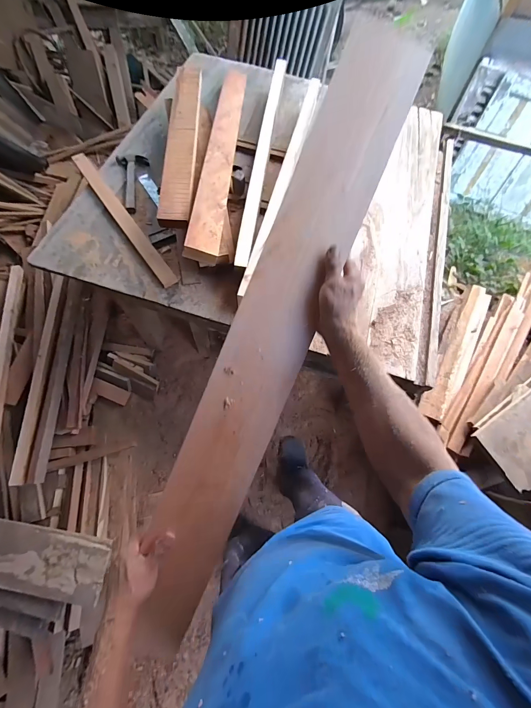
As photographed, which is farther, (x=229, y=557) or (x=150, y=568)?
(x=229, y=557)

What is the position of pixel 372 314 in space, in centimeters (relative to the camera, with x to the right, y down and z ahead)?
(31.7, -11.7, 89.6)

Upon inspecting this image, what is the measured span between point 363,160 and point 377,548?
0.60m

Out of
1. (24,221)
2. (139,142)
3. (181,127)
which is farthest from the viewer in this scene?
(24,221)

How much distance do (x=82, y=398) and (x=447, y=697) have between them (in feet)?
4.28

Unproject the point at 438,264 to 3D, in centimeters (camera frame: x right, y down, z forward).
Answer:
(57.3, -29.6, 100.7)

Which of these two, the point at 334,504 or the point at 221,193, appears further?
the point at 221,193

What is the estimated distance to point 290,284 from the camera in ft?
1.52

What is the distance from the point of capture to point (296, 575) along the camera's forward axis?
1.006ft

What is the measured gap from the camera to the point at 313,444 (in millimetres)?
1378

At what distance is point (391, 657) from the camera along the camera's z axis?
178 millimetres

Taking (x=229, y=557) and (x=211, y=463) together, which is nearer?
(x=211, y=463)

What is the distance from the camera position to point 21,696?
117.8 centimetres

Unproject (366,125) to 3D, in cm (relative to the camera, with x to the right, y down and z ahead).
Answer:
(15.3, -34.5, 45.9)

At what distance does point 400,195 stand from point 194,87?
856mm

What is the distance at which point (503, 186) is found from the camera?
2.15 m

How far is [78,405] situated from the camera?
113.9cm

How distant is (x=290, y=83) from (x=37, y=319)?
1543mm

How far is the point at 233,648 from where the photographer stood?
248mm

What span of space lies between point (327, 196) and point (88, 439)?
1.26 meters

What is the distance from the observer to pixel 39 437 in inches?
42.84

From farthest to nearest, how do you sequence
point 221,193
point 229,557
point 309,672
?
point 221,193 → point 229,557 → point 309,672

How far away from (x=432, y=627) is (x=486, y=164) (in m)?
2.81
